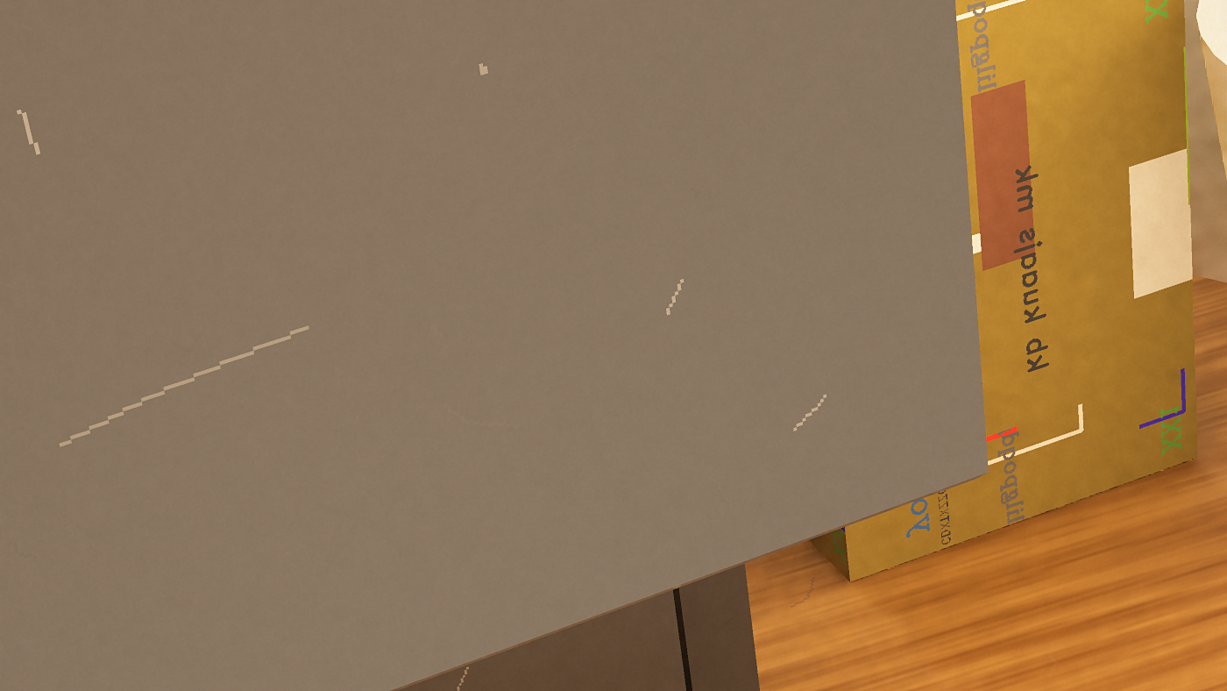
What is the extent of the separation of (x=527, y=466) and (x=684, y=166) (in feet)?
0.110

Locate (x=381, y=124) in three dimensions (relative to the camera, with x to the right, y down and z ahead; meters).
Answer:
(-0.021, -0.020, 0.269)

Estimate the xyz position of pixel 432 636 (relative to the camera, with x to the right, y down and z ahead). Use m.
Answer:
(-0.018, 0.029, 0.295)

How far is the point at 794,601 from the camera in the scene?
19.93 inches

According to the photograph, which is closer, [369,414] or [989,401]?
[369,414]

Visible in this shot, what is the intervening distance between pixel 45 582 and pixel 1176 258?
0.916 feet

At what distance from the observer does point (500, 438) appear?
0.947ft

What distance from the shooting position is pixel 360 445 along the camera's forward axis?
0.282m

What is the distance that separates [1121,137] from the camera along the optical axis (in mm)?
492

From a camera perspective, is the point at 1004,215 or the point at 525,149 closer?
the point at 525,149

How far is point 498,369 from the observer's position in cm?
28.5

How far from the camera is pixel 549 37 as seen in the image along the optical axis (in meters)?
0.273

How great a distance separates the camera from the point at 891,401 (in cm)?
30.7

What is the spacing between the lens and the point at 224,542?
280 millimetres

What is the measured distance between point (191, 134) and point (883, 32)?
0.070m

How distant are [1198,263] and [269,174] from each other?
0.351 metres

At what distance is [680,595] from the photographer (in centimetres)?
44.5

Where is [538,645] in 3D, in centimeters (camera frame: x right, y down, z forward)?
(-1.1, 4.3, 42.2)

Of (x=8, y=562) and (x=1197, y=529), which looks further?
(x=1197, y=529)

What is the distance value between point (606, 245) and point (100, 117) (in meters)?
0.053
